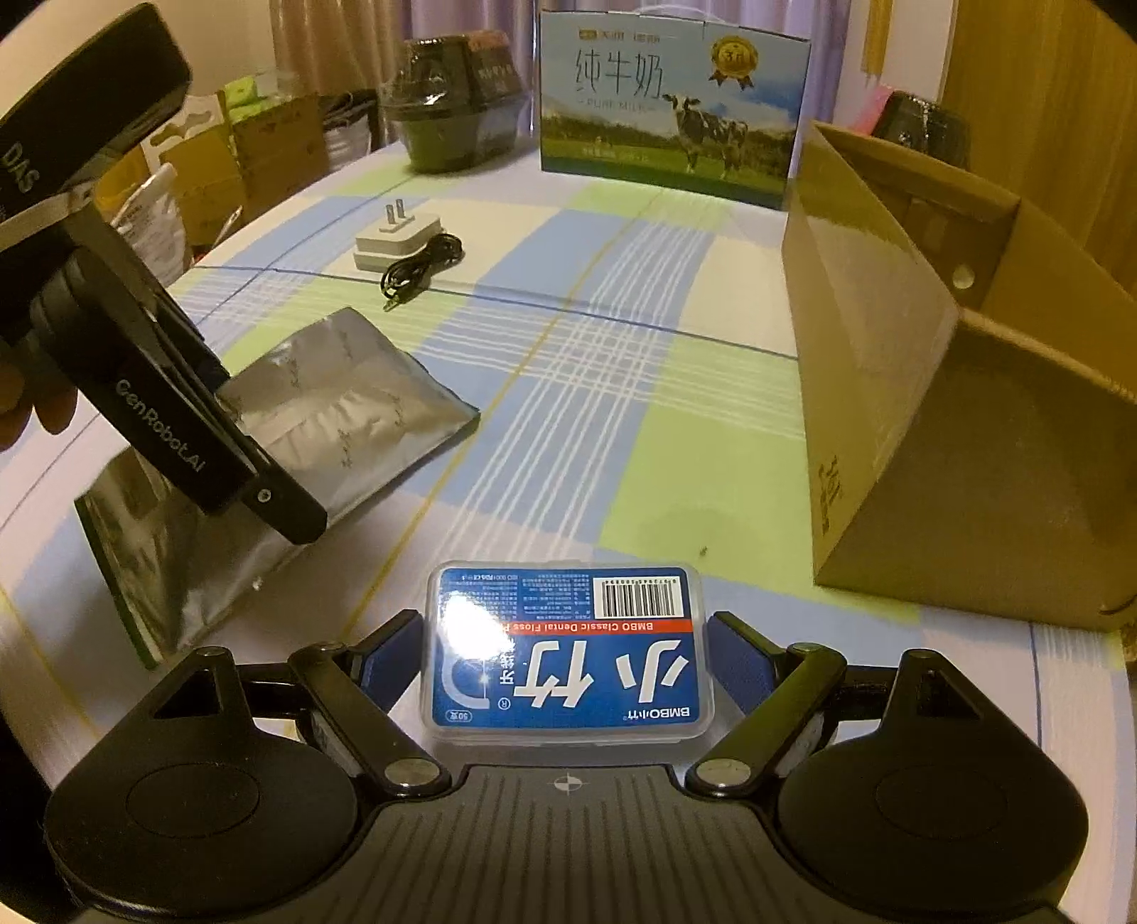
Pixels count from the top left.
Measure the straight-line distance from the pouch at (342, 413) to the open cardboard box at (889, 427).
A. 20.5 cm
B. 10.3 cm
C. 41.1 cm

A.

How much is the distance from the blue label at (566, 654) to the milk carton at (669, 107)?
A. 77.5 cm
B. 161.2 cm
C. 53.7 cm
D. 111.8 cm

C.

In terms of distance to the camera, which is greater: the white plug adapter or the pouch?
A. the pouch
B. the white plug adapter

B.

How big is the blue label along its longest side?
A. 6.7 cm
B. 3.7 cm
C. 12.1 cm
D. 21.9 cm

A.

